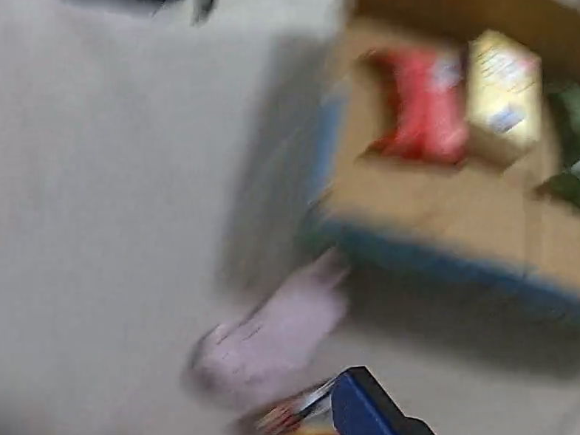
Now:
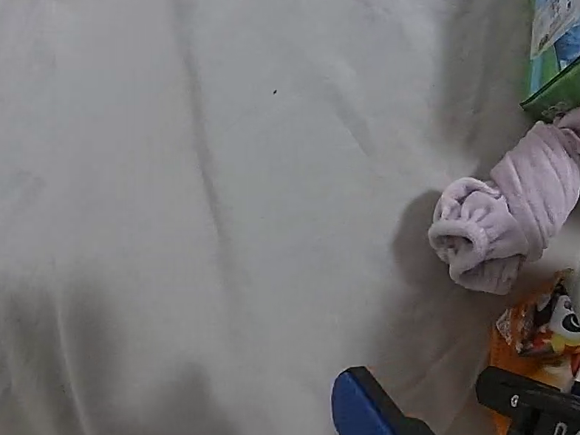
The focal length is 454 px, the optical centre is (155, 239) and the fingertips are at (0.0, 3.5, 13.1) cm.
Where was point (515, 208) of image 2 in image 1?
[267, 341]
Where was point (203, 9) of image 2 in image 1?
[54, 200]
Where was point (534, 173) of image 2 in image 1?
[287, 310]
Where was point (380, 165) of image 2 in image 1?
[173, 316]
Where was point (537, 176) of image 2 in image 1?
[289, 312]
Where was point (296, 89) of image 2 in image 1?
[115, 263]
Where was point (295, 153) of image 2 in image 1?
[113, 313]
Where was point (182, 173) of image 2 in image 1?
[41, 331]
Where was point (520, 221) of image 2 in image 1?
[271, 351]
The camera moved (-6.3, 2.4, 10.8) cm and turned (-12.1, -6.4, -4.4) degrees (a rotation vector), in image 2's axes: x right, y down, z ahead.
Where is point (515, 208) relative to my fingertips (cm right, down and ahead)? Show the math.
In image 1: (267, 341)
Lens distortion: too large to triangulate
Depth ~ 15.2 cm
Right of the camera ~ 15.7 cm
Down from the camera ~ -1.4 cm
From the fingertips = (right, down, depth) - fingertips = (15.7, -1.4, 15.2) - (0.0, 3.5, 13.1) = (15.7, -4.9, 2.1) cm
Would the fingertips close on that exact spot? no
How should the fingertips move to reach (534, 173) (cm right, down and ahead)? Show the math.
In image 1: (287, 310)
Lens distortion: too large to triangulate
Depth ~ 14.6 cm
Right of the camera ~ 16.7 cm
Down from the camera ~ -2.9 cm
From the fingertips = (right, down, depth) - fingertips = (16.7, -2.9, 14.6) - (0.0, 3.5, 13.1) = (16.7, -6.4, 1.5) cm
Would the fingertips close on that exact spot? no
